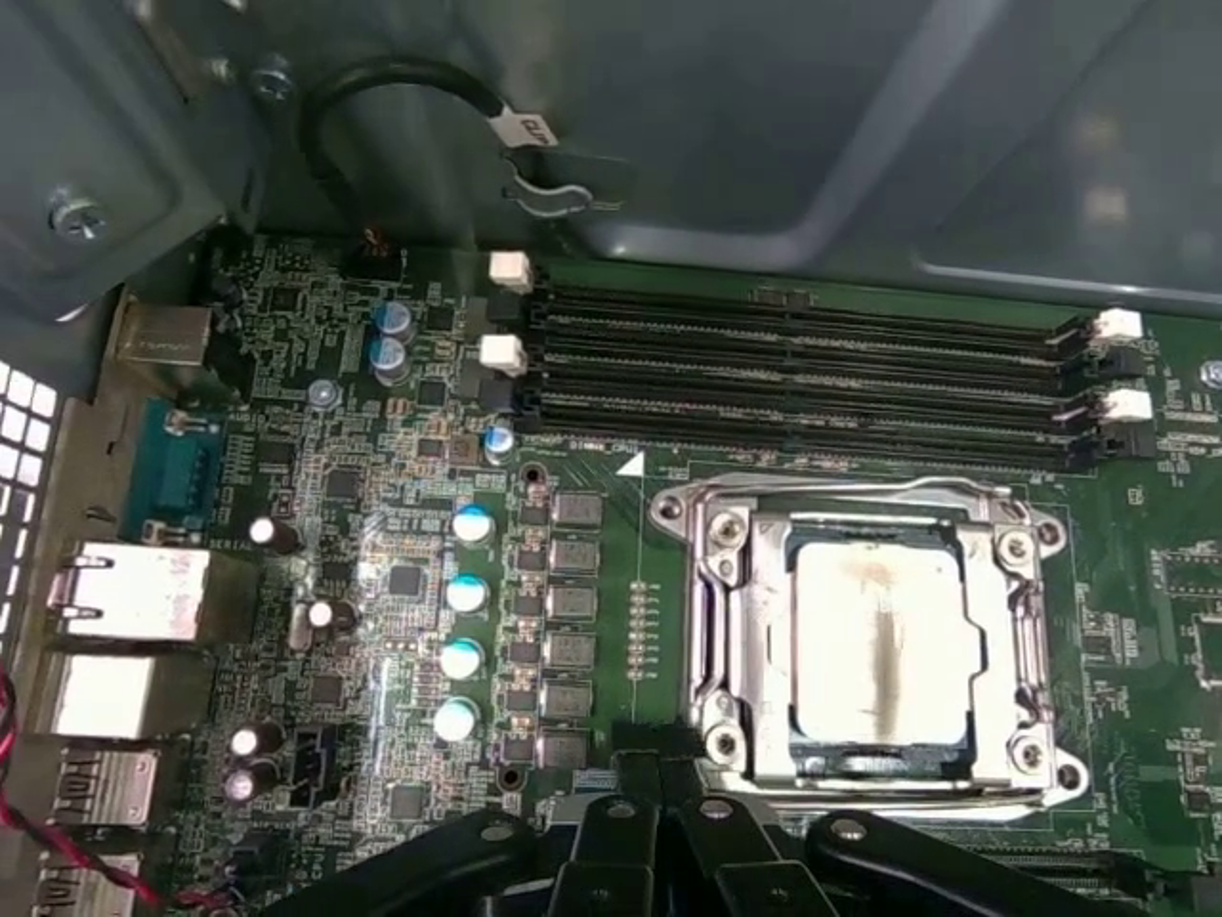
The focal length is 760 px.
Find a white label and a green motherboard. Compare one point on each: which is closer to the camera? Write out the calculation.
White label: at (520, 128), depth: about 15.0 cm
Green motherboard: at (371, 472), depth: about 17.5 cm
Compare the depths: 15.0 < 17.5
Closer to the camera: white label
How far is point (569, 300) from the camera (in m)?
0.18
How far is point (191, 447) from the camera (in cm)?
16.4
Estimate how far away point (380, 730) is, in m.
0.16
